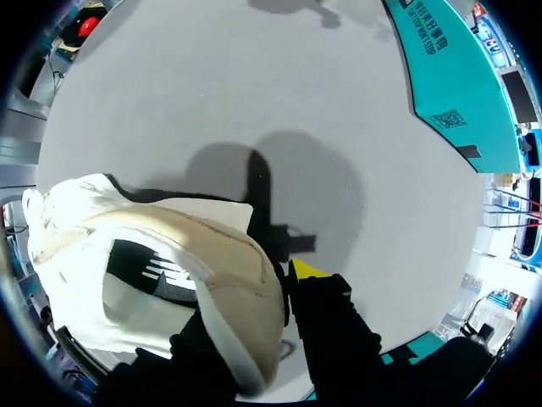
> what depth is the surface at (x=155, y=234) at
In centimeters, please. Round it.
Estimated at 7 centimeters.
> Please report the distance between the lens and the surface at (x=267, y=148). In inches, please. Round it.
Roughly 6 inches from the viewpoint.
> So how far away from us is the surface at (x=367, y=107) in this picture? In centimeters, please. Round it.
Approximately 15 centimeters.
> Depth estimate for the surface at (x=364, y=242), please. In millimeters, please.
It's 162 millimeters away.
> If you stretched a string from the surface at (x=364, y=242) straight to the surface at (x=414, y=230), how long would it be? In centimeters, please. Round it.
Around 8 centimeters.
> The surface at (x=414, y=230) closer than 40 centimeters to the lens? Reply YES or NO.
YES
